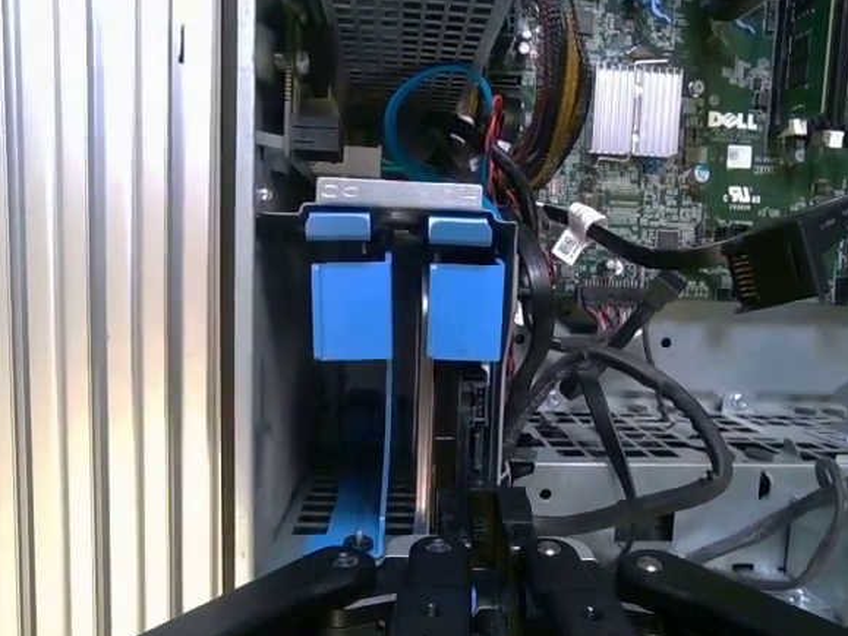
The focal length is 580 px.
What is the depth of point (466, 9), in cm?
16.1
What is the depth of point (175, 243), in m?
0.30
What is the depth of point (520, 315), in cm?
20.1
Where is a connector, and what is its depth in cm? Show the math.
Position in the image: (775, 264)
Edges: (766, 228), (788, 302)
Size in pixels = √((788 − 766)² + (302 − 228)²) = 77 px
Physical size ≈ 1.4 cm
Distance from the camera = focal length × physical size / size in pixels = 580 × 1.4 / 77 = 10.5 cm
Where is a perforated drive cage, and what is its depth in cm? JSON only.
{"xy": [400, 24], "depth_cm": 17.0}
